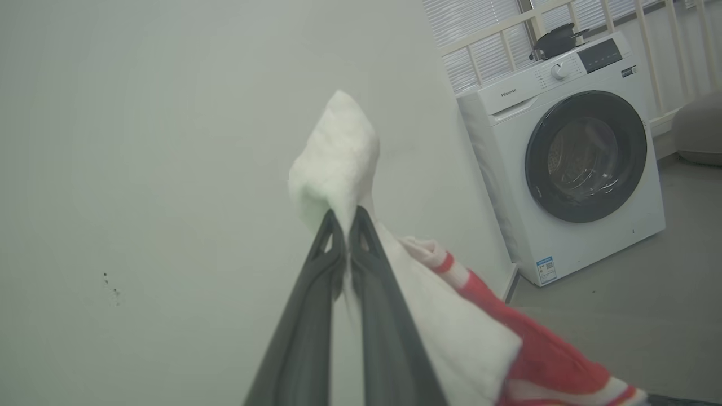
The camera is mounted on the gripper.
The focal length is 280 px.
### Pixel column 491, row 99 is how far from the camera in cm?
About 83.0 cm

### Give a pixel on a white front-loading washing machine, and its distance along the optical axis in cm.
column 576, row 152, 88.8 cm

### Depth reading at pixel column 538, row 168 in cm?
About 85.6 cm

